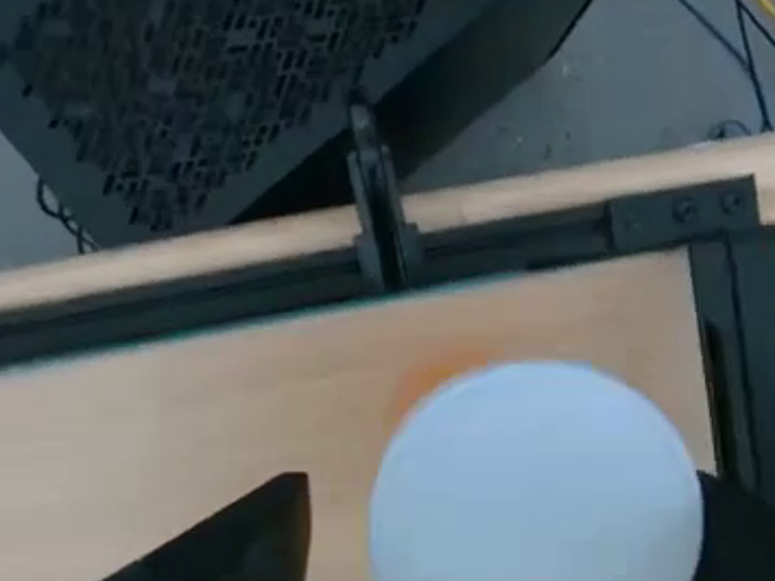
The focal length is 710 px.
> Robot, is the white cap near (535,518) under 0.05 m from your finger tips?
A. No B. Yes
B
